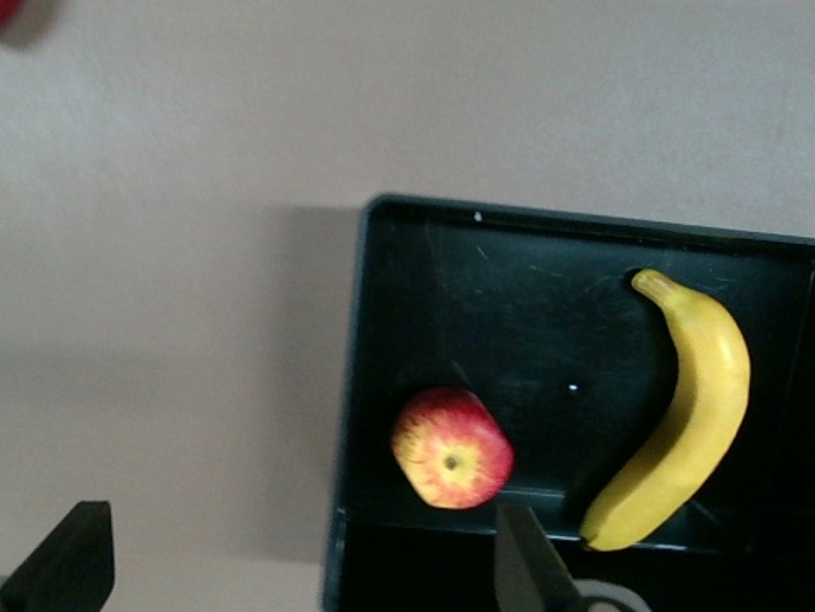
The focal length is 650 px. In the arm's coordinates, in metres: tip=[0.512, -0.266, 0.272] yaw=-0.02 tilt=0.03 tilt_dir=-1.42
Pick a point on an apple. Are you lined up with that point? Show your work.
Apple: at (451, 451)
Where the gripper would land: (327, 335)
Offset right in the picture ≈ 0.073 m
Offset up in the picture ≈ -0.060 m
Picture right, in the arm's axes = (cos(yaw), sin(yaw)) = (cos(-0.02), sin(-0.02)) = (1.000, -0.020)
Picture up, in the arm's axes = (-sin(yaw), cos(yaw)) = (0.020, 1.000)
Move = offset right × picture right + offset up × picture up = 0.073 × (1.000, -0.020) + (-0.060) × (0.020, 1.000) = (0.072, -0.061) m
Target = tip + move = (0.512, -0.266) + (0.072, -0.061) = (0.584, -0.327) m
Distance to move = √(0.072² + (-0.061)²) = 0.094 m
Lined up (within 0.02 m)? 0.094 ≥ 0.02, so no
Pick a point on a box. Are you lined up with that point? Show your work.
Box: at (373, 555)
Where the gripper would land: (327, 335)
Offset right in the picture ≈ 0.028 m
Offset up in the picture ≈ -0.142 m
Picture right, in the arm's axes = (cos(yaw), sin(yaw)) = (cos(-0.02), sin(-0.02)) = (1.000, -0.020)
Picture up, in the arm's axes = (-sin(yaw), cos(yaw)) = (0.020, 1.000)
Move = offset right × picture right + offset up × picture up = 0.028 × (1.000, -0.020) + (-0.142) × (0.020, 1.000) = (0.025, -0.143) m
Target = tip + move = (0.512, -0.266) + (0.025, -0.143) = (0.537, -0.409) m
Distance to move = √(0.025² + (-0.143)²) = 0.145 m
Lined up (within 0.02 m)? 0.145 ≥ 0.02, so no
